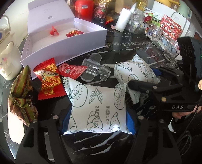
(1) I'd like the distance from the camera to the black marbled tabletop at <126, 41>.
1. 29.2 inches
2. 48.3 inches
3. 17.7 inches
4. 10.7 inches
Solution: 4
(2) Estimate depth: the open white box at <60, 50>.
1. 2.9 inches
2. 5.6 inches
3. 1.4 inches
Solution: 2
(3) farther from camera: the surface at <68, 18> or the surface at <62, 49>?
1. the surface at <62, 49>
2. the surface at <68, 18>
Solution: 2
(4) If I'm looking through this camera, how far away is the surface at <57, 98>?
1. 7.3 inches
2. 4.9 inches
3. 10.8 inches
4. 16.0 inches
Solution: 2
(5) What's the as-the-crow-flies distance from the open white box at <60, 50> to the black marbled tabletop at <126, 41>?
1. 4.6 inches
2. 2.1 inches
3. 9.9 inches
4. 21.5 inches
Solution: 3
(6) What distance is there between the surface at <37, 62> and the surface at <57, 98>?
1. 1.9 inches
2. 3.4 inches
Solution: 2
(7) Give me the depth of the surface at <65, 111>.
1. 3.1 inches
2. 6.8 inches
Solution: 1
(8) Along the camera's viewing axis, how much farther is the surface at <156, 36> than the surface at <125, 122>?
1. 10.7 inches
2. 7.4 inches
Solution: 1
